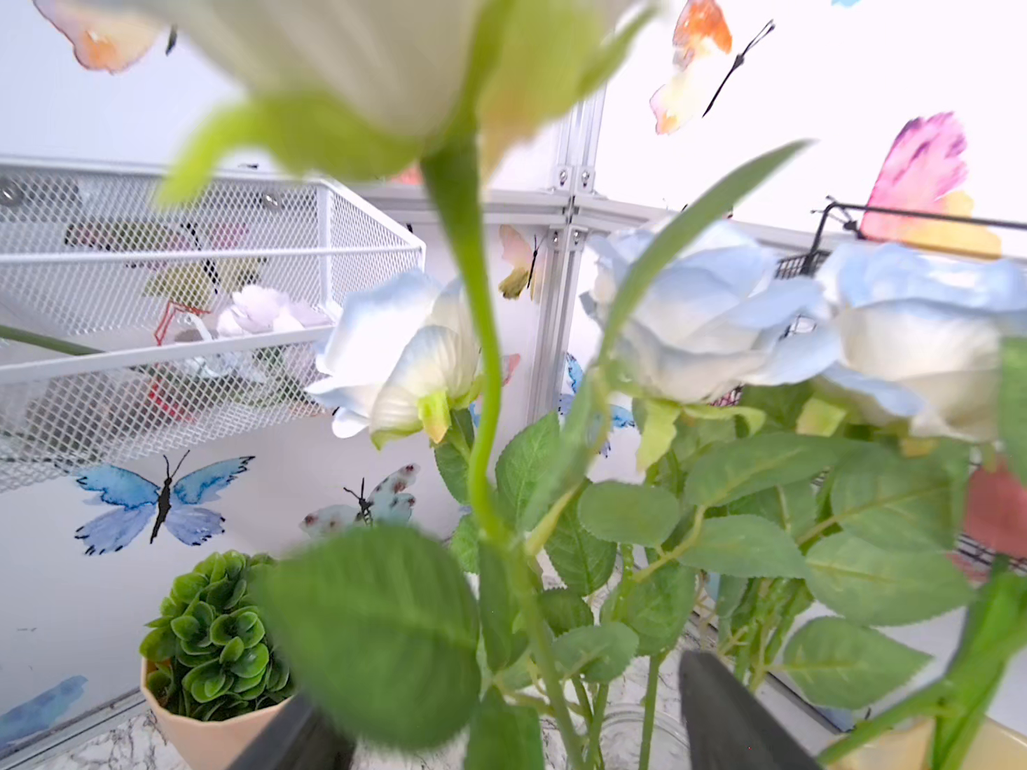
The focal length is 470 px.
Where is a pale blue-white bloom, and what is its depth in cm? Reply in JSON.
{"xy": [926, 317], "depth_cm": 13.3}
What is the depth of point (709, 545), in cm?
18.1
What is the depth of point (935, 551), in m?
0.158
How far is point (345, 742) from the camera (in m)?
0.091
